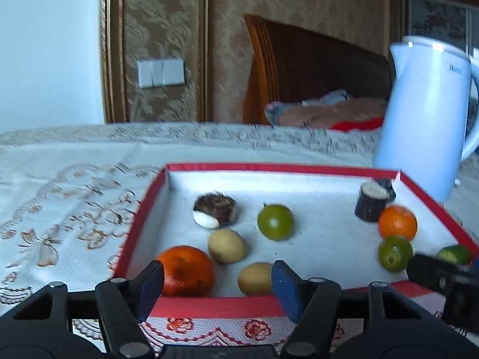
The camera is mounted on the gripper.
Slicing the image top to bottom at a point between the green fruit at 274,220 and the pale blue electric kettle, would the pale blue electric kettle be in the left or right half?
Right
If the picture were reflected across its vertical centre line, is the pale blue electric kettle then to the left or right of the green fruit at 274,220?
Left
